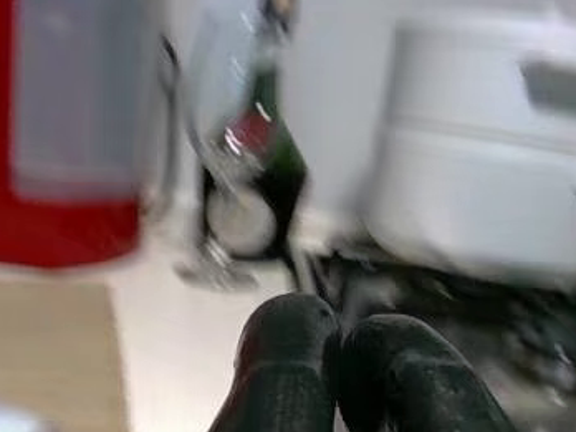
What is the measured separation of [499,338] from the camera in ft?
1.27

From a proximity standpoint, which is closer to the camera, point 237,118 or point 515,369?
point 515,369

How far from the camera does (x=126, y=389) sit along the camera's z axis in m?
0.30

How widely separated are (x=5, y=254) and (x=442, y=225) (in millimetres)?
307

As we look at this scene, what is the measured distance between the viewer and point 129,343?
1.194ft

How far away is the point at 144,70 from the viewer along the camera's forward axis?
524mm

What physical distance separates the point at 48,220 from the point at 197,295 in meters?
0.12

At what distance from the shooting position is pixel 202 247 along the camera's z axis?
0.58 meters

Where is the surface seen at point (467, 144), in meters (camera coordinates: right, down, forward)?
(0.121, -0.047, 0.459)

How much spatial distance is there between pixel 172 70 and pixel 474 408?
1.984ft

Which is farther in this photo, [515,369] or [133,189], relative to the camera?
[133,189]

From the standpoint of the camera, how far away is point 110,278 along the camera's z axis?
48.2 cm

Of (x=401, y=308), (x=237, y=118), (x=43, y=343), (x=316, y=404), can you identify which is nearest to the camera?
(x=316, y=404)

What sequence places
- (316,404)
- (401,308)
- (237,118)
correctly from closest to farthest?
(316,404) → (401,308) → (237,118)

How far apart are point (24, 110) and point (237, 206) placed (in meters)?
0.17

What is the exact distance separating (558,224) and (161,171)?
35.1 cm

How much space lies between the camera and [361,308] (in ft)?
1.47

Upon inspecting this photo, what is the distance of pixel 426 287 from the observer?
46.6 centimetres

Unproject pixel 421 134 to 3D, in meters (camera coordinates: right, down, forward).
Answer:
(0.094, -0.056, 0.479)

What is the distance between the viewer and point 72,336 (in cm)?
35.9

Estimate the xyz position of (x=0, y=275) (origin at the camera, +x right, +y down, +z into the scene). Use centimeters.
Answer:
(-19.3, 4.1, 44.9)

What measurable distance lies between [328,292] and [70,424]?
0.26 meters

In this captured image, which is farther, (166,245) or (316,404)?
(166,245)
